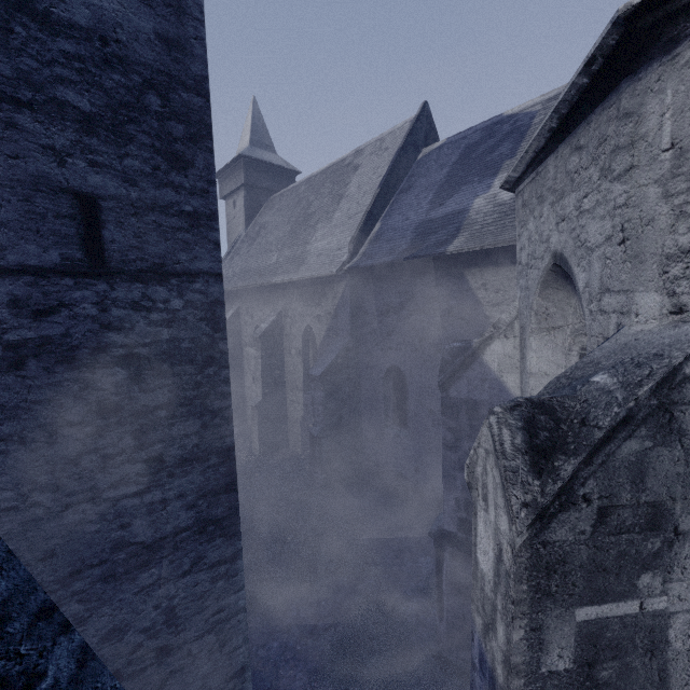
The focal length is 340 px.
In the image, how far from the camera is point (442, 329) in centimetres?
904

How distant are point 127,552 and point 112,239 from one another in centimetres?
364

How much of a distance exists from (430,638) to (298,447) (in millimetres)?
9336

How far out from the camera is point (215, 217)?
4477mm

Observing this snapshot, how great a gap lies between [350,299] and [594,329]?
28.9 ft

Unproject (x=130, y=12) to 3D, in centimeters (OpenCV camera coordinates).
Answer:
(-233, -362, 375)

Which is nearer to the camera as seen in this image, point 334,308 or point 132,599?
point 132,599

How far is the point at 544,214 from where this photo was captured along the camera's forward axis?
3.61 metres

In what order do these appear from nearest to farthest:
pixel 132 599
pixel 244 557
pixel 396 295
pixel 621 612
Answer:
pixel 621 612 < pixel 132 599 < pixel 244 557 < pixel 396 295

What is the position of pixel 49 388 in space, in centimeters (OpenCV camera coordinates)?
(-303, 45, 354)

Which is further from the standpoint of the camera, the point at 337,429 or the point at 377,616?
the point at 337,429

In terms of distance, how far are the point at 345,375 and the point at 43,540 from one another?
8493mm

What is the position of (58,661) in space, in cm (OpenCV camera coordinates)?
(-88, 97, 106)

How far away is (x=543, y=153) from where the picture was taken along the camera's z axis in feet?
11.5

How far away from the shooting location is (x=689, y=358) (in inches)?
72.1

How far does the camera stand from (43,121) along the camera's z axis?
3367 millimetres

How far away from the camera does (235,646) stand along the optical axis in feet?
16.8

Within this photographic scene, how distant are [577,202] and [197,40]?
15.4 ft

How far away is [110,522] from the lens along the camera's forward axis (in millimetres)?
3973

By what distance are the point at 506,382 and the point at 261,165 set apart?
22.4 m

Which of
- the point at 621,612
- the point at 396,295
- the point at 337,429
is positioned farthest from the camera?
the point at 337,429

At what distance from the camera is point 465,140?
37.3ft
